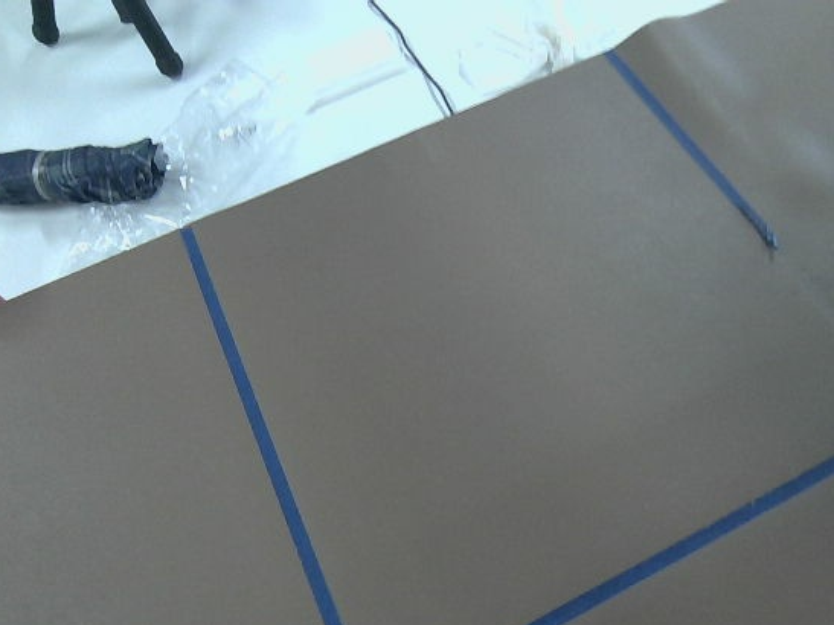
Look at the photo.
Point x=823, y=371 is 0 mm above the work surface.
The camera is 452 mm above the work surface.
